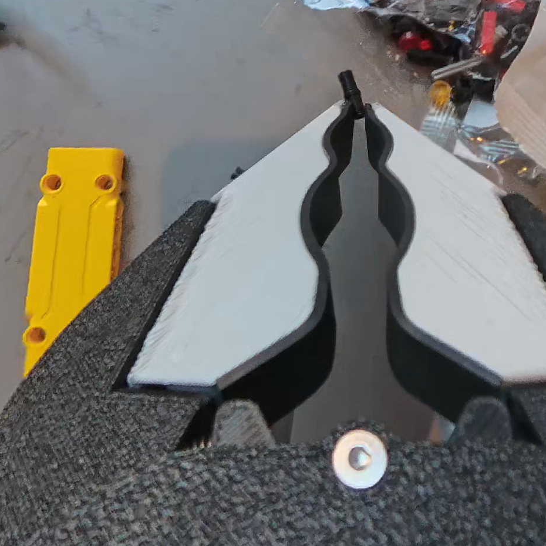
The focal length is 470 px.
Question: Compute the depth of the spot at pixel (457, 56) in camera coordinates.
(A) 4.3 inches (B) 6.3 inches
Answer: (B)

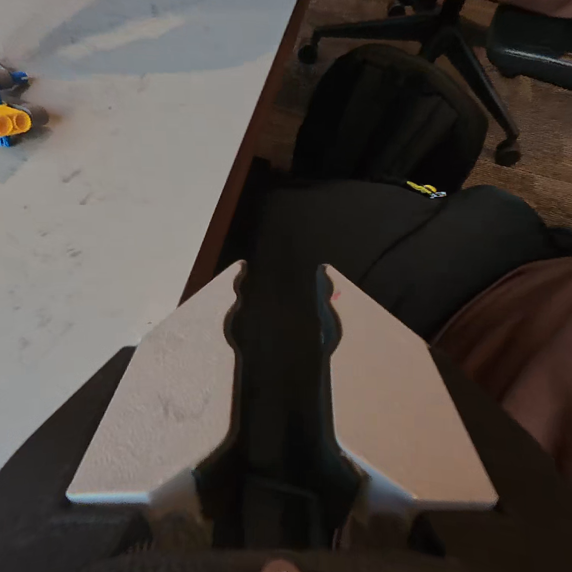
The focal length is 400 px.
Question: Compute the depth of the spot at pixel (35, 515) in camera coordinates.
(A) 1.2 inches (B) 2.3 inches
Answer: (B)

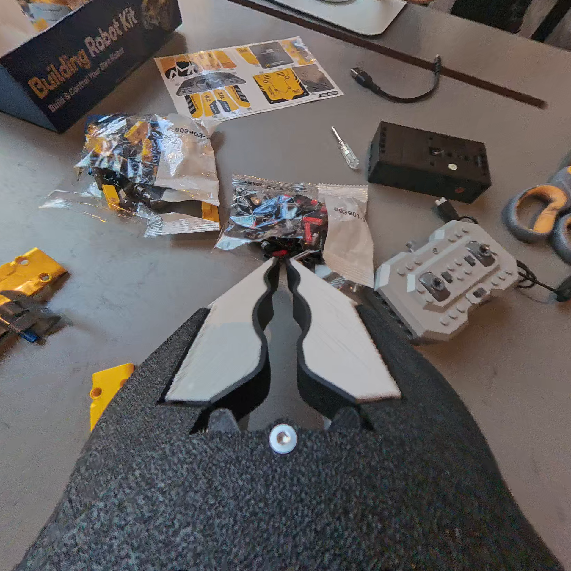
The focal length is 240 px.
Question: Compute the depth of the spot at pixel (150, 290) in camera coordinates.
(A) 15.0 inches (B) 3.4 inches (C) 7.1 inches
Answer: (C)

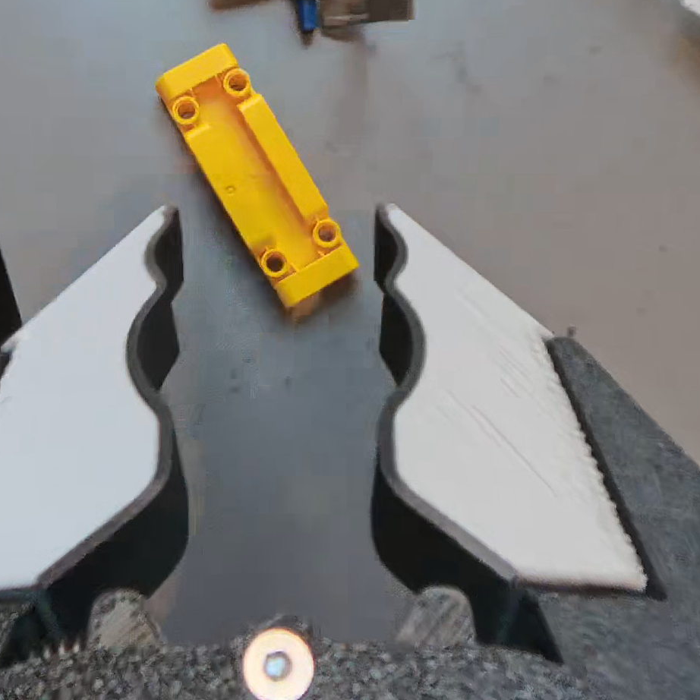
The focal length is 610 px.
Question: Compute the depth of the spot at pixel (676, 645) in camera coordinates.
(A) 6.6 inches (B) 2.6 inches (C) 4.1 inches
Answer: (B)

